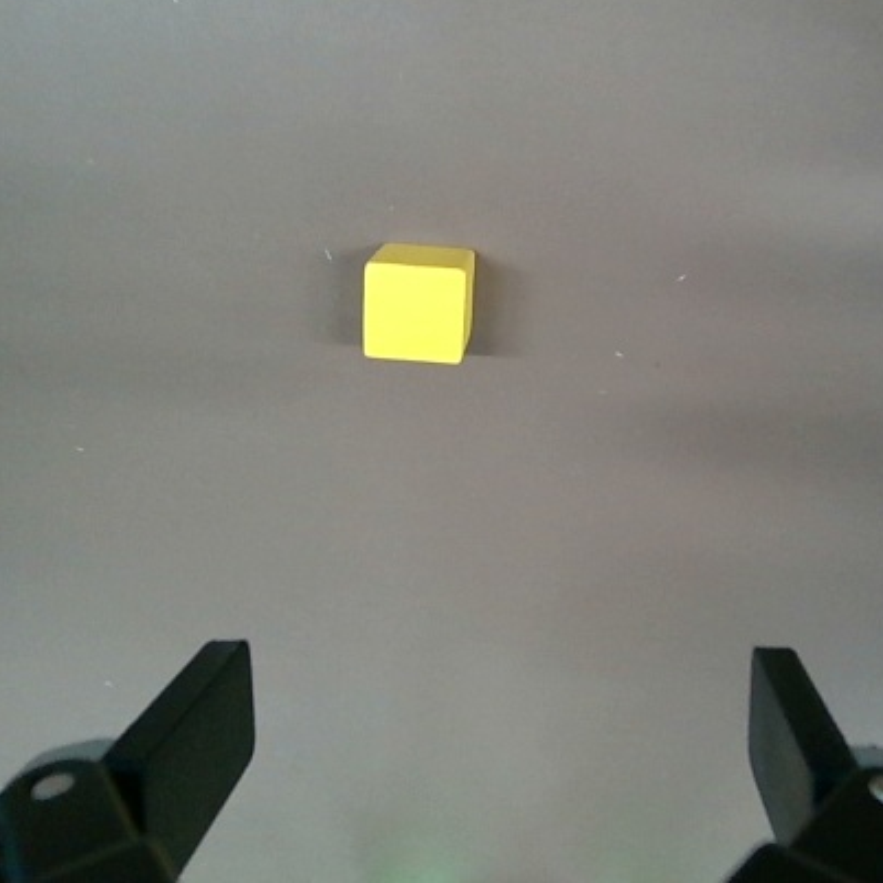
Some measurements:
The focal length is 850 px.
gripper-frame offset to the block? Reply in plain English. Approximately 59 mm left, 67 mm up and 261 mm forward.
